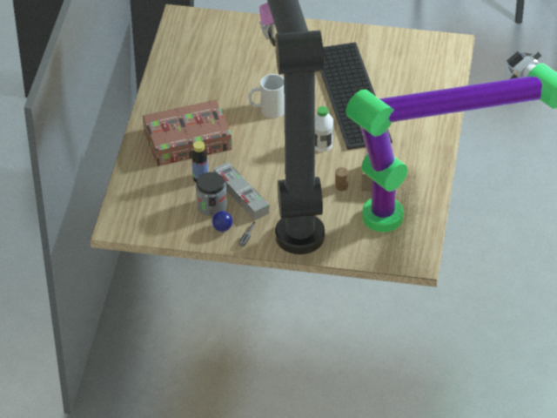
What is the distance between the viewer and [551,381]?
20.183ft

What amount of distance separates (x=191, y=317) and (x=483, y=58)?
1.548 m

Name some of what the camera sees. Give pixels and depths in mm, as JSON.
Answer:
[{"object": "jar", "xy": [211, 193], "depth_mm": 5539}, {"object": "box", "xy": [243, 192], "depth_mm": 5618}]

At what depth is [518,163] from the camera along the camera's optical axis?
681.3 cm

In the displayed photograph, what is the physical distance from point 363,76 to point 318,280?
78.1 cm

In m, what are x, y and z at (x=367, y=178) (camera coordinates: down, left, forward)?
(-0.084, -0.243, 5.628)

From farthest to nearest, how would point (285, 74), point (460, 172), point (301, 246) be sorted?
point (460, 172), point (301, 246), point (285, 74)

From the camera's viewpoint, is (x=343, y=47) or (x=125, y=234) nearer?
(x=125, y=234)

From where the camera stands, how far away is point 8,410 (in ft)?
19.996

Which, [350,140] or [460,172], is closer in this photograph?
[350,140]

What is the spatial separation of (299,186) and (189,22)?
1019mm

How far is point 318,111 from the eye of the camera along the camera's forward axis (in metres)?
5.697

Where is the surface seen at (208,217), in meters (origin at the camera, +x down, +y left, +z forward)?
(0.022, 0.190, 5.602)

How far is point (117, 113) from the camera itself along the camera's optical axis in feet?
20.554

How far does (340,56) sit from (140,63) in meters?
1.042

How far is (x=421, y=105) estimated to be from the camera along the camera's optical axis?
5263mm

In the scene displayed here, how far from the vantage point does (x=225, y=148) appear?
5776 millimetres

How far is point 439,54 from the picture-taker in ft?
19.899
